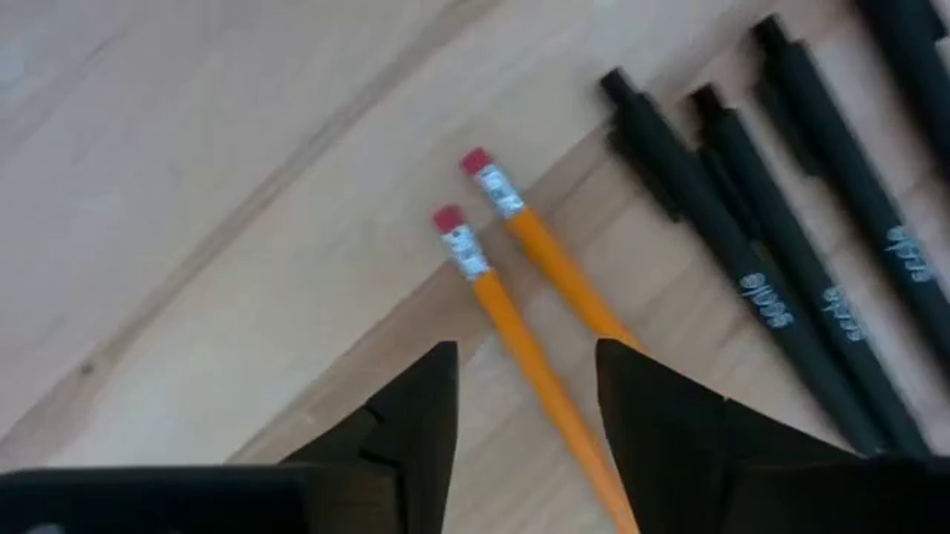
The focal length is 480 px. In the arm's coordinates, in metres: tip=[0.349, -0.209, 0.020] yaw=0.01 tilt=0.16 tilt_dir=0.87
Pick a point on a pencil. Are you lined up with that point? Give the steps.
Pencil: at (460, 238)
Where the gripper would land: (507, 323)
Gap right in the picture: about -0.012 m
Gap up in the picture: about 0.024 m
Picture right, in the arm's axes = (cos(yaw), sin(yaw)) = (cos(0.01), sin(0.01)) = (1.000, 0.010)
Picture up, in the arm's axes = (-sin(yaw), cos(yaw)) = (-0.010, 1.000)
Move = gap right * picture right + gap up * picture up = -0.012 * (1.000, 0.010) + 0.024 * (-0.010, 1.000) = (-0.012, 0.024) m
Target = tip + move = (0.349, -0.209) + (-0.012, 0.024) = (0.337, -0.185) m
Distance to move = sqrt((-0.012)^2 + 0.024^2) = 0.027 m
Lined up (within 0.02 m)? 0.027 >= 0.02, so no
